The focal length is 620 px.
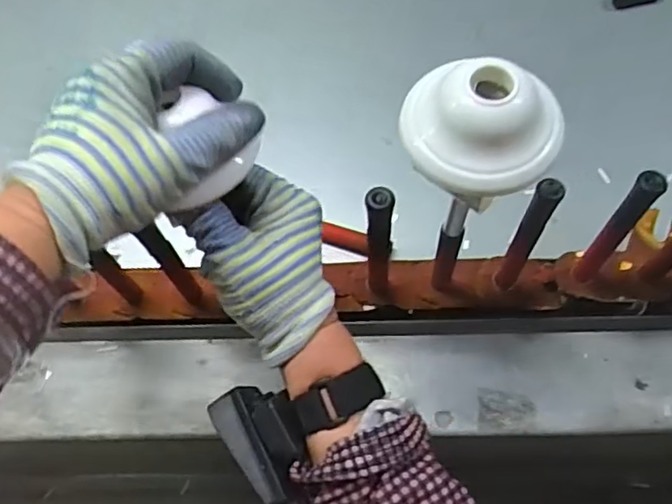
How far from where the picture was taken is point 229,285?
33.1cm

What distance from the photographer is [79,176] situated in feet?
0.901

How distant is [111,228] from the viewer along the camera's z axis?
0.934 feet

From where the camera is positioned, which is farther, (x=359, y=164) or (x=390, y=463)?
(x=359, y=164)

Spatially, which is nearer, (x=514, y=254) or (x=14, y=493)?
(x=514, y=254)

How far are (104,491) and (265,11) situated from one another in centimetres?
65.0

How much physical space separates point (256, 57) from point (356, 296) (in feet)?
1.607

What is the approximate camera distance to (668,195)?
53.2 cm

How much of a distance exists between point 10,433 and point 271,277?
31.6cm

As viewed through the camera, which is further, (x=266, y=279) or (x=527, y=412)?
(x=527, y=412)

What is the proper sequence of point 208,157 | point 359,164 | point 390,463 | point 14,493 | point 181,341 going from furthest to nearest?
point 359,164 > point 14,493 > point 181,341 > point 390,463 > point 208,157

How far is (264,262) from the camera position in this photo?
331 mm

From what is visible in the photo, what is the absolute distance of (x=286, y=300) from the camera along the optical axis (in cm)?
34.1

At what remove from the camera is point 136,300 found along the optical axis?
0.535 metres

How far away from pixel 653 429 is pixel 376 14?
2.082 ft

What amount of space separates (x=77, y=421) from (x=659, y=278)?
1.579 ft

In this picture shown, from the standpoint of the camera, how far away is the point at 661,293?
0.515 metres

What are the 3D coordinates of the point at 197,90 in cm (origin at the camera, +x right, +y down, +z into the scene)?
(-7.1, -8.3, 31.8)

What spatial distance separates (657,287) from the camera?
1.649ft

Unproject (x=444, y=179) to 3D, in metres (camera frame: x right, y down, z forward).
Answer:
(0.057, -0.038, 0.327)

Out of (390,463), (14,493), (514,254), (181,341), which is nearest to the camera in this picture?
(390,463)

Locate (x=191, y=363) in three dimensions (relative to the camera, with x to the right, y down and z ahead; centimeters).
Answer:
(-12.4, 9.6, 53.1)

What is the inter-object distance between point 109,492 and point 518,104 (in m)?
0.581
